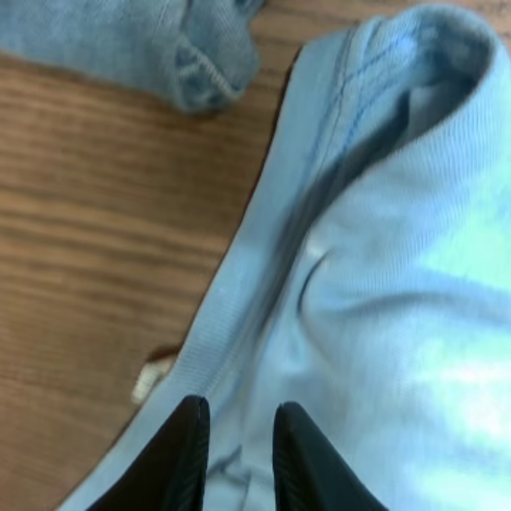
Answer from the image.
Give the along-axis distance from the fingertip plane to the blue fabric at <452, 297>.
approx. 3.9 centimeters

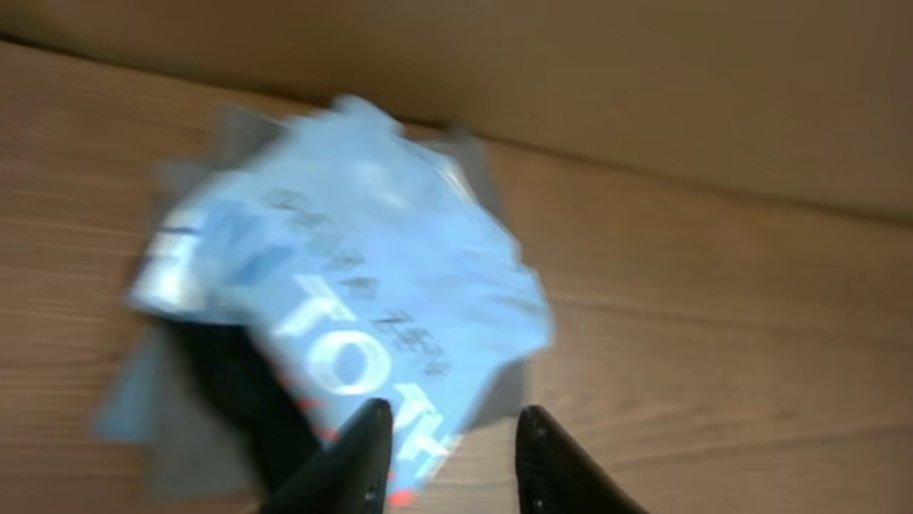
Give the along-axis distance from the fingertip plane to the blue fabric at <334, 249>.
approx. 16.4 centimeters

